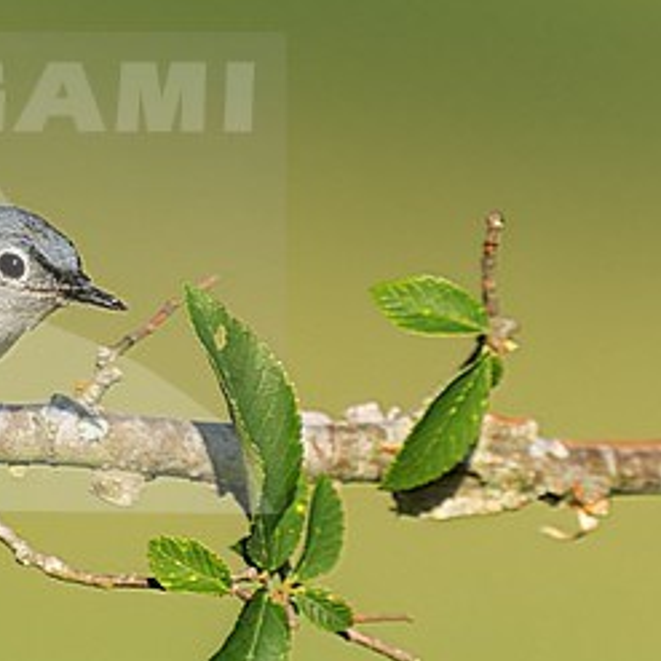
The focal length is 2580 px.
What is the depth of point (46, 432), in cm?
37.3
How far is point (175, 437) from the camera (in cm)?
37.0
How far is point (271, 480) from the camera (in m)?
0.346
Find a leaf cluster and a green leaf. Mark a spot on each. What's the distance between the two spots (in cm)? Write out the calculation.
Leaf cluster: at (263, 555), depth ≈ 34.8 cm
Green leaf: at (255, 418), depth ≈ 34.2 cm
Gap across the image ≈ 1.9 cm
Depth gap = 34.8 − 34.2 = 0.6 cm
Total distance = √(gap across the image² + depth gap²) = √(1.9² + 0.6²) = 2.0 cm
